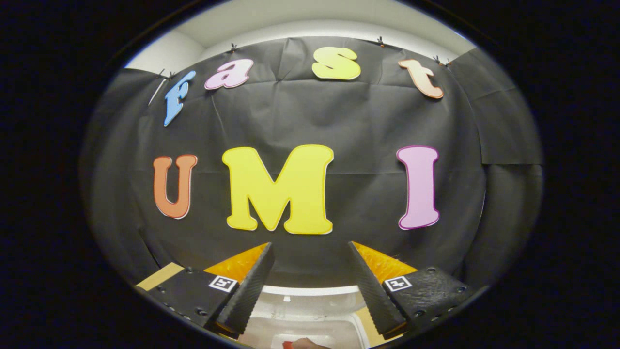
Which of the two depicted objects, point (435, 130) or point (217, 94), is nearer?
point (435, 130)

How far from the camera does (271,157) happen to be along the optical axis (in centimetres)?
44.6

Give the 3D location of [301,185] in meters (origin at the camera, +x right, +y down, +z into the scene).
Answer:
(-0.028, 0.022, 0.442)

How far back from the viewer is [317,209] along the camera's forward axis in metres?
0.442

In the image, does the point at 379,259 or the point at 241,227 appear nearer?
the point at 379,259

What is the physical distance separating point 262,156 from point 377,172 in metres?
0.347

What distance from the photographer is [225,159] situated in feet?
1.473

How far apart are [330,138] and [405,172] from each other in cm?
26.2

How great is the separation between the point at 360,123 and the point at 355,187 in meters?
0.230

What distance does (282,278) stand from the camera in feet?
1.462

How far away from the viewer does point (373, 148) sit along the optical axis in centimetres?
43.8

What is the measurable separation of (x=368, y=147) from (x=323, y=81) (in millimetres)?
315

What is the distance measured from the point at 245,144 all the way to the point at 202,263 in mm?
595

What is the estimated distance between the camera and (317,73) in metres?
0.449

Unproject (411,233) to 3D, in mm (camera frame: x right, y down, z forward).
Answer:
(338, 207, 410)

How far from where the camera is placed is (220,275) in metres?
0.074

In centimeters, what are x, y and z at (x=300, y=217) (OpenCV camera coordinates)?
(-3.1, 13.0, 44.5)

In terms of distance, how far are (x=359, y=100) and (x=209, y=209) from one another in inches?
26.56

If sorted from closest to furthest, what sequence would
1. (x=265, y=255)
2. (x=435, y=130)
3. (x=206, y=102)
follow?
(x=265, y=255), (x=435, y=130), (x=206, y=102)

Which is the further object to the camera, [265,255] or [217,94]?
[217,94]

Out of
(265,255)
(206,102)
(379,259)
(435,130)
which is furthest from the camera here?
(206,102)

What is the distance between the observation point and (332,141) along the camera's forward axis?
1.457ft

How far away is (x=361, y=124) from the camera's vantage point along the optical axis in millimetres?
444
